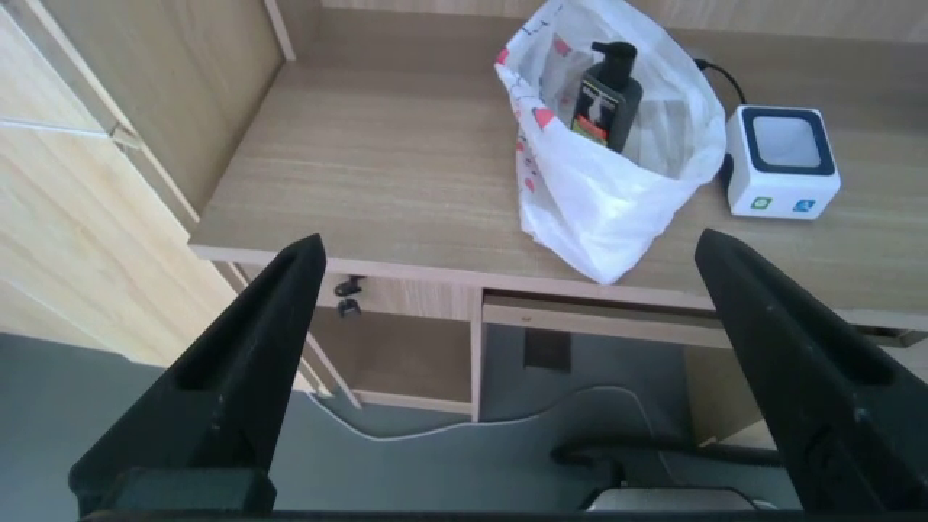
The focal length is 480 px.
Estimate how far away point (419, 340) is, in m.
1.098
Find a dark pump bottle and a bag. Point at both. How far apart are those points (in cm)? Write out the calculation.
Dark pump bottle: pixel (611, 89), depth: about 50.6 cm
Bag: pixel (601, 196), depth: about 42.8 cm
Offset in the image plane: about 13.0 cm
Depth offset = 50.6 - 42.8 = 7.8 cm
Straight-line distance = sqrt(offset in the image plane^2 + depth offset^2) = sqrt(13.0^2 + 7.8^2) = 15.2 cm
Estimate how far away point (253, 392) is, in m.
0.090
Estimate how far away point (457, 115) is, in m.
0.629
